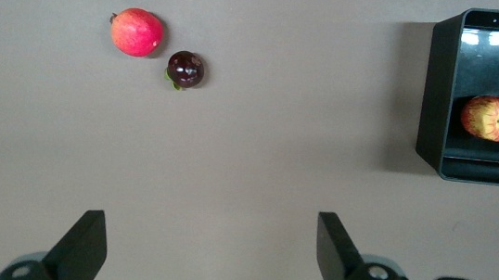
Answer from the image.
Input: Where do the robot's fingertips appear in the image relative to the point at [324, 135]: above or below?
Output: In the image, the robot's fingertips are below the point at [324, 135].
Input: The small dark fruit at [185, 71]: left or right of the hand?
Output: The answer is left.
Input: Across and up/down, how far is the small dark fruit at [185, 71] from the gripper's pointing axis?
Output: Shift 2.7 inches left and 2.5 inches up.
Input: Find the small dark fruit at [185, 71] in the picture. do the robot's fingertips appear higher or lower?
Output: The robot's fingertips are lower in the picture.
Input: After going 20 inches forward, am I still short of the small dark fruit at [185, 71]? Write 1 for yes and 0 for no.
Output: 0
